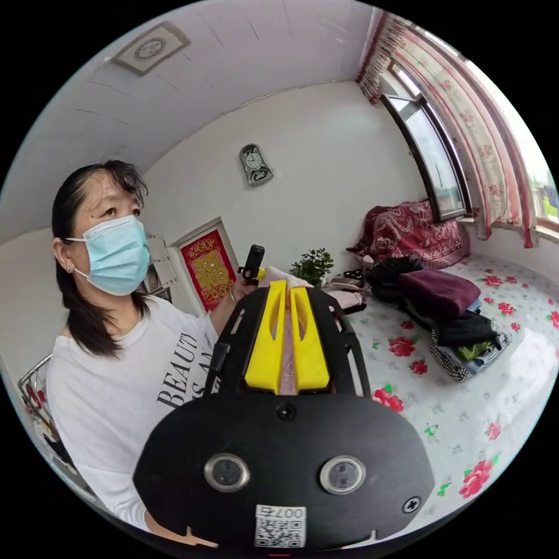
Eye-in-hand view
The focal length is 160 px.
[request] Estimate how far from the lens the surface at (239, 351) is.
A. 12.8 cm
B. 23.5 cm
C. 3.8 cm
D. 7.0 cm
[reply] D
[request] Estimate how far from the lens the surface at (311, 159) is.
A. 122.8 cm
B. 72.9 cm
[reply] A
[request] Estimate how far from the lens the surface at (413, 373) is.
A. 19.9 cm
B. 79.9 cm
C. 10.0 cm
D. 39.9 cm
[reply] D
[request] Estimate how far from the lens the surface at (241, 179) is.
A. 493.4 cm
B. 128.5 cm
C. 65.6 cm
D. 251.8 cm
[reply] B
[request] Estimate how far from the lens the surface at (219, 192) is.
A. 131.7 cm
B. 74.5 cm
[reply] A
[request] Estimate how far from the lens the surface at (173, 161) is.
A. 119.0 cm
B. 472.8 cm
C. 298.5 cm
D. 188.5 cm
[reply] A
